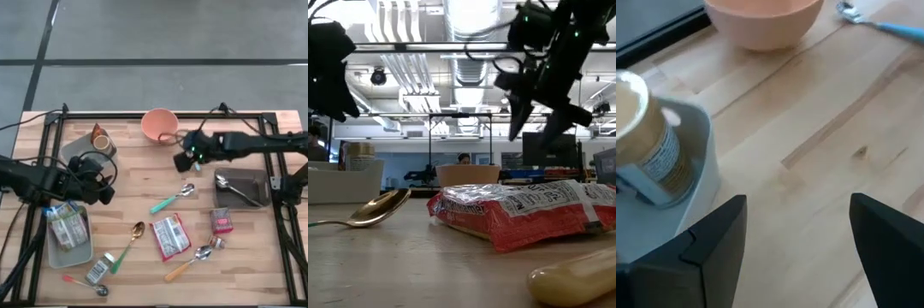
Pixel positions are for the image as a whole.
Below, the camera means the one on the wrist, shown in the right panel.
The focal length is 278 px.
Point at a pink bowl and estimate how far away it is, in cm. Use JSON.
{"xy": [764, 20], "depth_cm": 27.7}
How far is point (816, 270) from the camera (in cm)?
22.4
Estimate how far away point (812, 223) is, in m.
0.244
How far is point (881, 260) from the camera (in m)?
0.081
